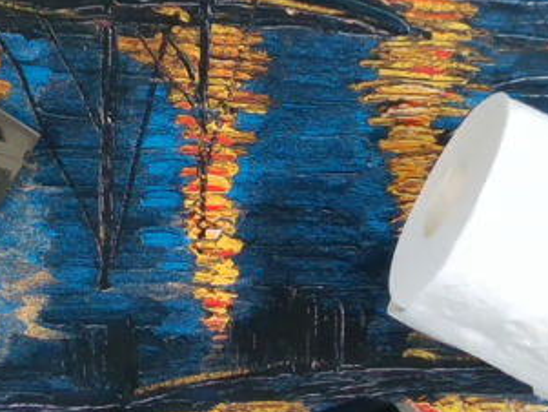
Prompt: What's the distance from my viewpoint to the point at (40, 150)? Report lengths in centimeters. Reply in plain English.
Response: Along the camera's viewing axis, the point at (40, 150) is 44.5 centimeters out.

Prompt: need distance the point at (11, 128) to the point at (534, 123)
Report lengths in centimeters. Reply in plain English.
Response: The direct distance between the point at (11, 128) and the point at (534, 123) works out to 26.8 centimeters.

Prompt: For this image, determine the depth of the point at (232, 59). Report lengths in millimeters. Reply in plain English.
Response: Along the camera's viewing axis, the point at (232, 59) is 446 millimeters out.

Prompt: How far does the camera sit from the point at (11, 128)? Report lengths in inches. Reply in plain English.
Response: The point at (11, 128) sits 17.4 inches from the camera.

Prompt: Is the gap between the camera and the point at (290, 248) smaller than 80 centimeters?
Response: yes

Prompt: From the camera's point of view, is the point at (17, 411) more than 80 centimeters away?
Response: no

